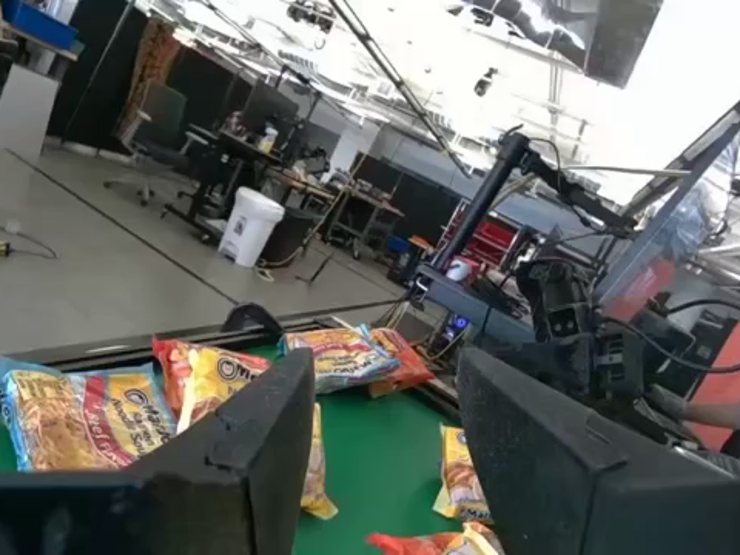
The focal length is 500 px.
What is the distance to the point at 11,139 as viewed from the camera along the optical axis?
4033 millimetres

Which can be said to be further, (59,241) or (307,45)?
(307,45)

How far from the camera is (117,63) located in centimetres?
488.3

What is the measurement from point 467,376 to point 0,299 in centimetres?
255.0

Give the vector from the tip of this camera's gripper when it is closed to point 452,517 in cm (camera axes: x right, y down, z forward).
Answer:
(7.7, 21.7, 38.5)

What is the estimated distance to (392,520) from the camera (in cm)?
44.1

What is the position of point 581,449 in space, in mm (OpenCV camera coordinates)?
(27, 22, 64)

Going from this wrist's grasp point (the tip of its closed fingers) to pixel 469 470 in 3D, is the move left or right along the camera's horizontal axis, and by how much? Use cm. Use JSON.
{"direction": "right", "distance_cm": 10.0}

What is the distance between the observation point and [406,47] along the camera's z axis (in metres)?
5.081

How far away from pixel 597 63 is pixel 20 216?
421.2 centimetres

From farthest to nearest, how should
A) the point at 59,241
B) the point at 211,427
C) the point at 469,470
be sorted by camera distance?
1. the point at 59,241
2. the point at 469,470
3. the point at 211,427

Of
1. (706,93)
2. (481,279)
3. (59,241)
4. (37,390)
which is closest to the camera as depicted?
(37,390)

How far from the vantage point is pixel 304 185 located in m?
5.149

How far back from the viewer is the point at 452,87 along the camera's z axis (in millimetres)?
5171

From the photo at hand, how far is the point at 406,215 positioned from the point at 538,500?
5622 mm

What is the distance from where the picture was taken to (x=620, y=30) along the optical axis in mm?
3427

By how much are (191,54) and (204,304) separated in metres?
3.085

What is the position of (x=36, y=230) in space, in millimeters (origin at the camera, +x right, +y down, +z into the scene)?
(-2042, -288, 2920)

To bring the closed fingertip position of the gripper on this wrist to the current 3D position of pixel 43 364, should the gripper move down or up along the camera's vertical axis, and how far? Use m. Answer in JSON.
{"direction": "down", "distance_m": 0.048}

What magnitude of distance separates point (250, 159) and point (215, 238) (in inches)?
31.49

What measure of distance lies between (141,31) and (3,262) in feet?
11.594

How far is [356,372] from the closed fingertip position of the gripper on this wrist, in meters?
0.536

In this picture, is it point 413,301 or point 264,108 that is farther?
point 264,108

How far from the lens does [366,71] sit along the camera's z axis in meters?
5.274

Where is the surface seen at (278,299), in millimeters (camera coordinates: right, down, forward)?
(-725, 176, 3884)

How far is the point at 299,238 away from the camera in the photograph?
4898 mm

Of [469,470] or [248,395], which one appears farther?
[469,470]
